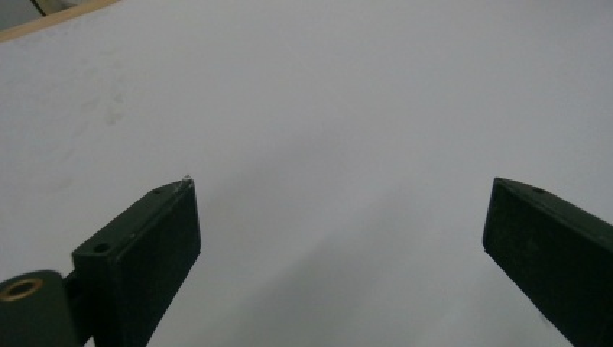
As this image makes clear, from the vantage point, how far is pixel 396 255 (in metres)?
0.143

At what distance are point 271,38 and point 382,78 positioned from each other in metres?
0.104

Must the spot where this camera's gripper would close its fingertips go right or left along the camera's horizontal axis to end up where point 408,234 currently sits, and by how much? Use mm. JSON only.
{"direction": "right", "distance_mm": 38}

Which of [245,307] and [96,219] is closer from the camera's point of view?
[245,307]

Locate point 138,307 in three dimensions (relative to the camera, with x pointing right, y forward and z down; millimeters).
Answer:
(-35, 65, 28)

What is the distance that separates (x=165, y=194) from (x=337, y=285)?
8.7cm

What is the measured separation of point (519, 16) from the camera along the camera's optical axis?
24.6cm

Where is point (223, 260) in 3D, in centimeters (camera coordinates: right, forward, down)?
(-4.0, 14.9, 4.2)

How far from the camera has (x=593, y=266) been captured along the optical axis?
0.206ft

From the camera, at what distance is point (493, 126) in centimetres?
18.3

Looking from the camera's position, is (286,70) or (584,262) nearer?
(584,262)

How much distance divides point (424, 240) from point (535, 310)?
0.049 meters

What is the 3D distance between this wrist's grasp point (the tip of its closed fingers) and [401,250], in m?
0.054

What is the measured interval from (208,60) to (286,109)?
0.298ft

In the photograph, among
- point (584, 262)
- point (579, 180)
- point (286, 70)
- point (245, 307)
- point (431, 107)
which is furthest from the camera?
point (286, 70)

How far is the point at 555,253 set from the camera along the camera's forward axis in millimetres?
71

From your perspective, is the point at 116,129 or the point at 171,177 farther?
the point at 116,129

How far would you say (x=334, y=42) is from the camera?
0.248 metres

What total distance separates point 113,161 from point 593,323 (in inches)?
8.84

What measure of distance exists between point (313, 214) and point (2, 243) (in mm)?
166

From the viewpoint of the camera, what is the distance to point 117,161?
0.636 ft

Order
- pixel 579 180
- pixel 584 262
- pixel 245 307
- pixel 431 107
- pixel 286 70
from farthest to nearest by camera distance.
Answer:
pixel 286 70
pixel 431 107
pixel 579 180
pixel 245 307
pixel 584 262

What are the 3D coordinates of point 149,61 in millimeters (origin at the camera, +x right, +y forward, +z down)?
(-129, 256, -92)

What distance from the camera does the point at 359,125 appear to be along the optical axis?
0.194 metres

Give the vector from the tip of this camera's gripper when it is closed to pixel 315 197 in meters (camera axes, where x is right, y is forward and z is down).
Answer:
(-0.005, 0.052, 0.005)

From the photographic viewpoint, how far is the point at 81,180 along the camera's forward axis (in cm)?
18.7

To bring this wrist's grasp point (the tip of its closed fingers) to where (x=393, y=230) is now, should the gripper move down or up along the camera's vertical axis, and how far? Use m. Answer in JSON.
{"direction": "down", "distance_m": 0.020}
